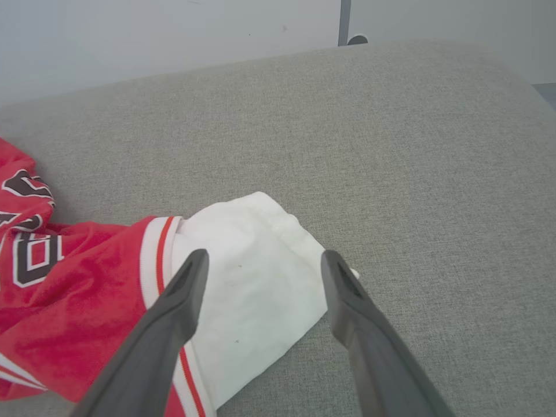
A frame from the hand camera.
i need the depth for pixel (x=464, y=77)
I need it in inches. 12.8
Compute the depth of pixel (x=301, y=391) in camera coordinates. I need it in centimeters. 16.0
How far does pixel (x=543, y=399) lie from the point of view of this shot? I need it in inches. 6.0
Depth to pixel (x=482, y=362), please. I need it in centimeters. 16.3
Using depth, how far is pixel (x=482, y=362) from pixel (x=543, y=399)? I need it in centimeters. 3.6
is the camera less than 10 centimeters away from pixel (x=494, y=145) No
